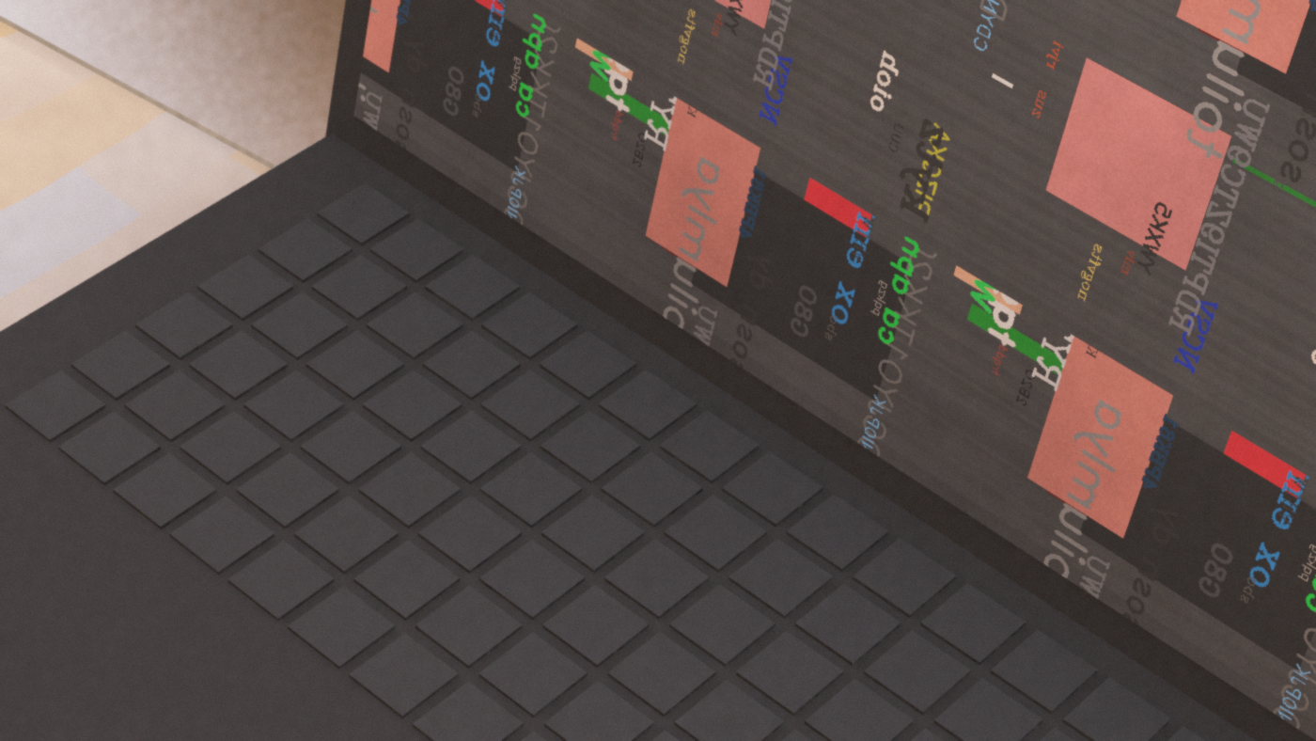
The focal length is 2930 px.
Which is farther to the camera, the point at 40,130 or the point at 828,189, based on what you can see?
the point at 40,130

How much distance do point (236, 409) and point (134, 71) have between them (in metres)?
0.145

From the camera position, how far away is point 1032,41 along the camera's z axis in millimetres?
588

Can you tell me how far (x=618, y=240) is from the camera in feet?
2.242

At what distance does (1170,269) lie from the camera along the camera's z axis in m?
0.583

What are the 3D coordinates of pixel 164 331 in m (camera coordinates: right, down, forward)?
(-0.115, -0.009, 0.683)

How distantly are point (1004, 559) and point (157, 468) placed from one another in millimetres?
188

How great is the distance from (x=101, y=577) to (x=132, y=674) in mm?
29

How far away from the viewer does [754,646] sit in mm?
621

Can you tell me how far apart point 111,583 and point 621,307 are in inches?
5.49

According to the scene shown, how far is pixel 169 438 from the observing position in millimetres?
658

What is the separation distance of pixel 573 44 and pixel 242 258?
0.321 ft

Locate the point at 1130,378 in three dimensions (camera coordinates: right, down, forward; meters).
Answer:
(0.096, 0.002, 0.598)

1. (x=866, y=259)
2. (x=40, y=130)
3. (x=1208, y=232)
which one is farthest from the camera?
(x=40, y=130)

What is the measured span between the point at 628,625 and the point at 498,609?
2.8cm

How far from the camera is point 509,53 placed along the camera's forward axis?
0.688 m

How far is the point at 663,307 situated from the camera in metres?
0.681

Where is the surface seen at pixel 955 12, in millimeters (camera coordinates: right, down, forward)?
(61, -73, 599)

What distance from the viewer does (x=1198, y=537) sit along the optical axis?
60.0cm

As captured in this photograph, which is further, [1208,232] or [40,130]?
[40,130]

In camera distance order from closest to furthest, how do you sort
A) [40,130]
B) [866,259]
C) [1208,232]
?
[1208,232], [866,259], [40,130]

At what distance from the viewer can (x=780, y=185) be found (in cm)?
64.5

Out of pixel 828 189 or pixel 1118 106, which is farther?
pixel 828 189
